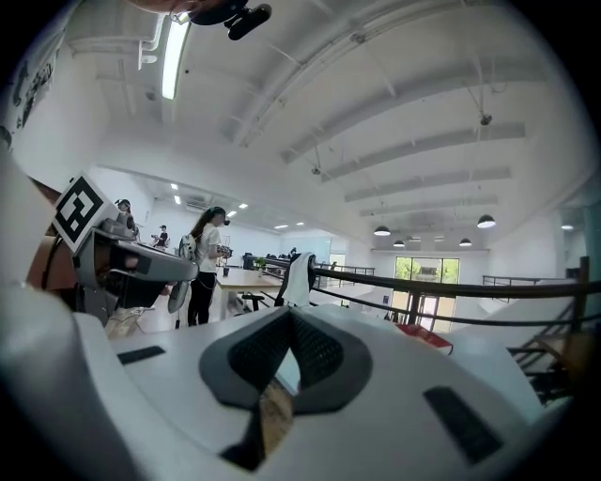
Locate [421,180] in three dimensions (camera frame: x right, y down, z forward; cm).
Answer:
(379.7, -178.1, 330.0)

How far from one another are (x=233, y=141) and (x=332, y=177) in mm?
2876

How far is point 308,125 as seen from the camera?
7.955 feet

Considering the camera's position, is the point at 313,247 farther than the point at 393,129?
Yes

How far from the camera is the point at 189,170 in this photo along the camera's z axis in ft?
7.425

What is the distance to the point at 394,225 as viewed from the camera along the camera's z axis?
572.5cm

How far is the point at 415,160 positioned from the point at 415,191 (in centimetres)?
130.3

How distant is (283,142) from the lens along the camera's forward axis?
2934 mm

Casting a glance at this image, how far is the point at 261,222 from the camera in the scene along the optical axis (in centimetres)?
600.1

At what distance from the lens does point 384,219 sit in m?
5.632

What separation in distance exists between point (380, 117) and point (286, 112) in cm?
180.7

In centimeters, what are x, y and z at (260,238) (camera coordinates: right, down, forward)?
(-157.8, -6.1, 622.0)

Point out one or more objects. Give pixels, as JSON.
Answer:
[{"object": "red book", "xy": [424, 337]}]

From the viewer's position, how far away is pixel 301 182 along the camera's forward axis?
13.241 feet

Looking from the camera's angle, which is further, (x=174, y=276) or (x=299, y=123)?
(x=299, y=123)

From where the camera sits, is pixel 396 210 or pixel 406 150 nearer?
pixel 406 150

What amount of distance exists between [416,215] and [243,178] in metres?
6.314

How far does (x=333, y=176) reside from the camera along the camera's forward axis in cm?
398.8
